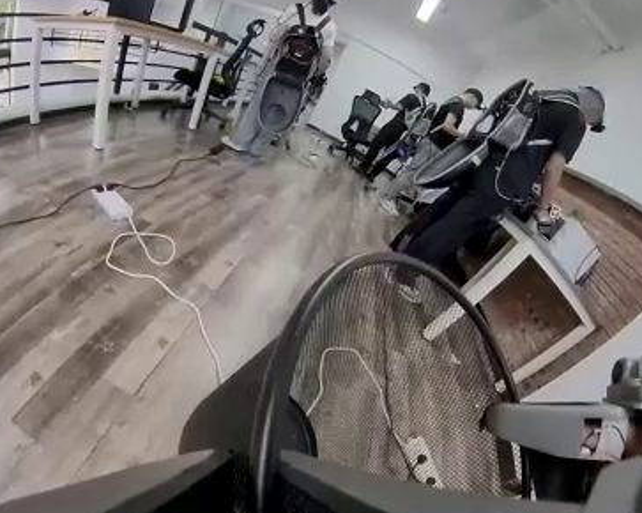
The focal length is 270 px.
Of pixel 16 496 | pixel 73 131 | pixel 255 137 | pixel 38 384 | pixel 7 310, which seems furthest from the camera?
pixel 255 137

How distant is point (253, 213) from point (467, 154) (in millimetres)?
1194

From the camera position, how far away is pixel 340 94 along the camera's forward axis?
5582 mm

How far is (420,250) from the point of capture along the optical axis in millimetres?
1624

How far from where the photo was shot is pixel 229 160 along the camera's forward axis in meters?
2.025

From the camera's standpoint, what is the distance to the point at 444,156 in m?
1.535

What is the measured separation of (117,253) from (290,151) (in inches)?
111.09

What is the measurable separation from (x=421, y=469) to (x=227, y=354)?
792mm

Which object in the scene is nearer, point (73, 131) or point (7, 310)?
point (7, 310)

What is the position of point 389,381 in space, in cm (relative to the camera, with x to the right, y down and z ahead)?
(30.5, 49.4, 104.4)

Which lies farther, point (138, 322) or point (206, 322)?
point (206, 322)

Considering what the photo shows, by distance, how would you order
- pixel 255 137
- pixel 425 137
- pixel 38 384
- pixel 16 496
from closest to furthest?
pixel 16 496, pixel 38 384, pixel 255 137, pixel 425 137

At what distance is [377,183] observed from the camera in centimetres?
438.0

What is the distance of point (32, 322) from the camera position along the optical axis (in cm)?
42.0

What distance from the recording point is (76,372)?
0.417 m

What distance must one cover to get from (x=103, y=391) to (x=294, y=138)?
4.165 meters

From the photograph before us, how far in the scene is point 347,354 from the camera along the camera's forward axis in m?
1.023

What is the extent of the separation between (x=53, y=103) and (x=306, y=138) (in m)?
3.730

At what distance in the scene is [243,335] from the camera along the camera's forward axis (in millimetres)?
810

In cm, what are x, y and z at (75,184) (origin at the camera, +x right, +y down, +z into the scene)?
(-109.1, -40.9, 91.5)

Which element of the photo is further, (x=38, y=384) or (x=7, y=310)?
(x=7, y=310)

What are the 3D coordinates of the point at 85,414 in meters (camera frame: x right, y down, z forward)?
(-0.506, 0.337, 0.363)

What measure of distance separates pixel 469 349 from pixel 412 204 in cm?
255.8
